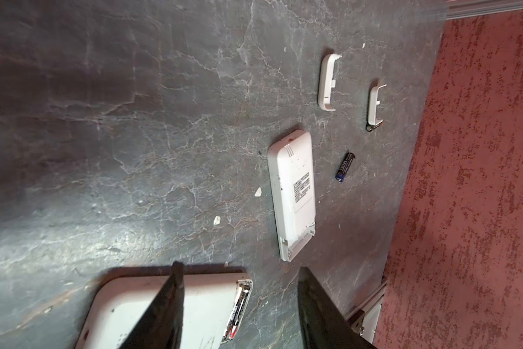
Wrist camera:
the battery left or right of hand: right
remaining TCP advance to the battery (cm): 23
